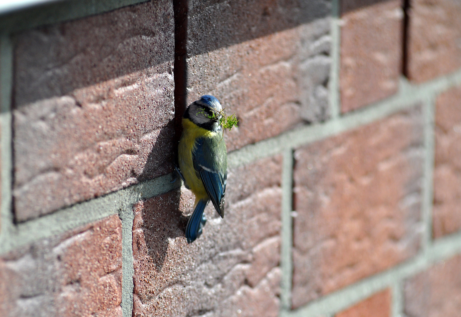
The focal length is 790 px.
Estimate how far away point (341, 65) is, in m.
0.59
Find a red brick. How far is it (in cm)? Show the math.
Location: (357, 205)
Edges: (295, 307), (412, 108)
Size in the image = sqrt((412 - 295)^2 + (307 - 108)^2) = 231 px
True size: about 18.2 cm
Distance = focal length * true size / size in the image = 790 * 18.2 / 231 = 62.2 cm
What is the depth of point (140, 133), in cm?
47.5
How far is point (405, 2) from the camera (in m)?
0.63
